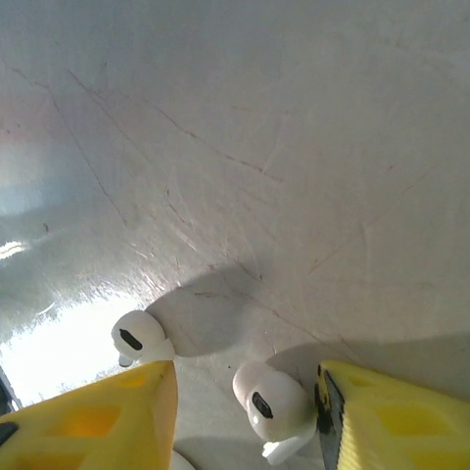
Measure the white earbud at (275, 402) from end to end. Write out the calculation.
Actual size: about 2.5 cm
Endpoints: (257, 361), (298, 450)
Size in pixels = sqrt((298 - 257)^2 + (450 - 361)^2) = 98 px
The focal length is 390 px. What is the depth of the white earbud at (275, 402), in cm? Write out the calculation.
Depth = focal length * actual size / size in pixels = 390 * 2.5 / 98 = 9.9 cm
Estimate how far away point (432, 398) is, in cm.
7.0
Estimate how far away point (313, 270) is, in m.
0.086
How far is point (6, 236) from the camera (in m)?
0.203
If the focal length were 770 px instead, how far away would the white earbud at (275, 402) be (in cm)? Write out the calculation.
Depth = focal length * actual size / size in pixels = 770 * 2.5 / 98 = 19.6 cm
